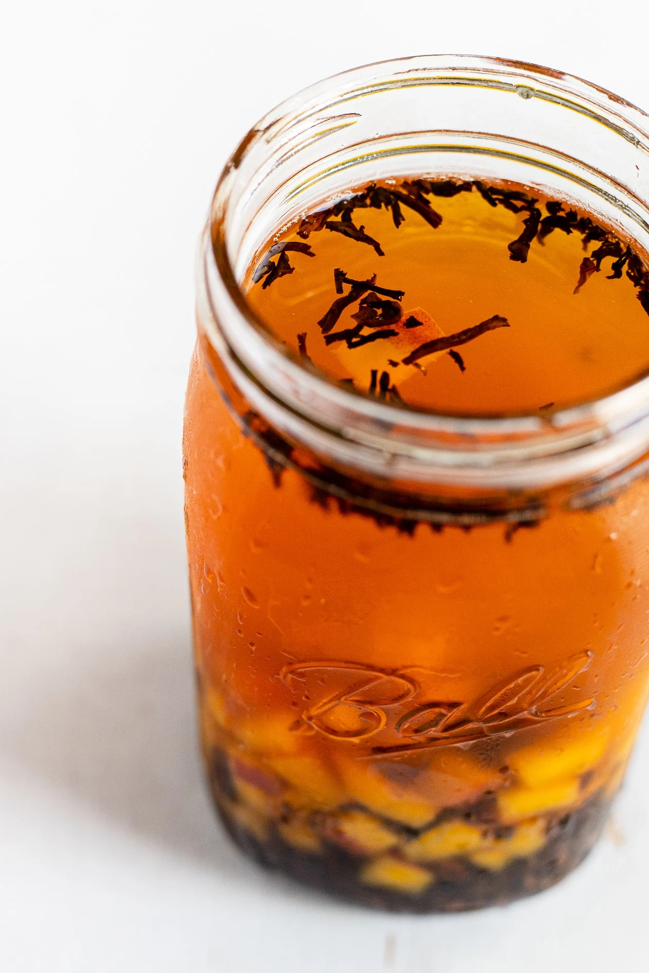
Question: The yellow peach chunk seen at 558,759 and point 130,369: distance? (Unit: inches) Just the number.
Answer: 6.9

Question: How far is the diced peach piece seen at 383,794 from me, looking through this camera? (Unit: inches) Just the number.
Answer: 13.7

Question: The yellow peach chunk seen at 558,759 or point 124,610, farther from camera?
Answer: point 124,610

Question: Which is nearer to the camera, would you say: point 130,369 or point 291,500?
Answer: point 291,500

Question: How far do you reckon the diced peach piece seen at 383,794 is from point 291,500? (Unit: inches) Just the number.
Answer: 2.9

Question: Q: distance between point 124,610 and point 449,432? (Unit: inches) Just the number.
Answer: 6.5

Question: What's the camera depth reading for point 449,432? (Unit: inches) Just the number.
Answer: 11.2

